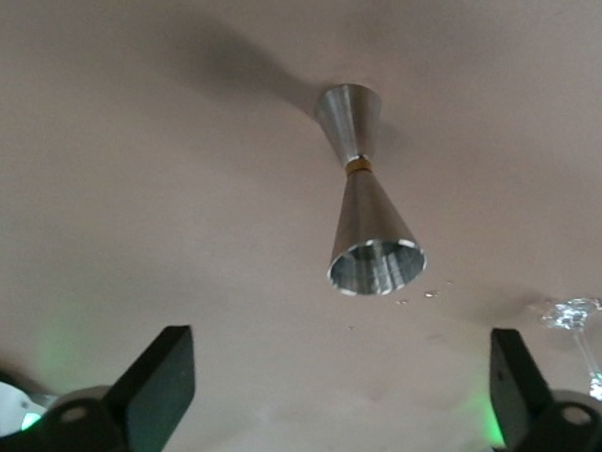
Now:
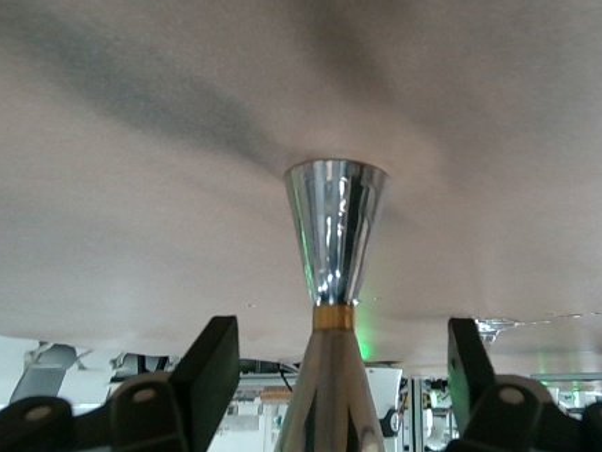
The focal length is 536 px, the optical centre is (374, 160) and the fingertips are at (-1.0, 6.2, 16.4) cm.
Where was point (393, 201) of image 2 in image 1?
[394, 124]
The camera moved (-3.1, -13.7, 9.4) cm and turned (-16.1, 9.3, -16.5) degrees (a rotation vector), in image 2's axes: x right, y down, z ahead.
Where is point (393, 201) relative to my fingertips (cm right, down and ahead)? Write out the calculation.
In image 1: (394, 124)
Lens distortion: small
With the camera's turn undone = (394, 124) rotated by (16.1, -9.3, 16.5) degrees = (339, -38)
Parallax in y = -38 − 201 = -239 px
Pixels from centre = -38 − 160 = -198 px
Depth = (focal length × move down − pixels from centre × move ahead) ÷ parallax = (536 × (-13.7) − (-198) × 9.4) ÷ (-239) = (-7343.2 − (-1861.2)) ÷ (-239) = -5482 ÷ (-239) = 22.9 cm
Right of the camera = (x − centre x) × depth ÷ focal length = (393 − 374) × 22.9 ÷ 536 = 0.8 cm
Down from the camera = (y − centre y) × depth ÷ focal length = (201 − 160) × 22.9 ÷ 536 = 1.8 cm
Offset = (right, down, depth) − fingertips = (0.8, 1.8, 22.9) − (-1.0, 6.2, 16.4) = (1.8, -4.4, 6.5) cm
Would the fingertips close on that exact spot? no
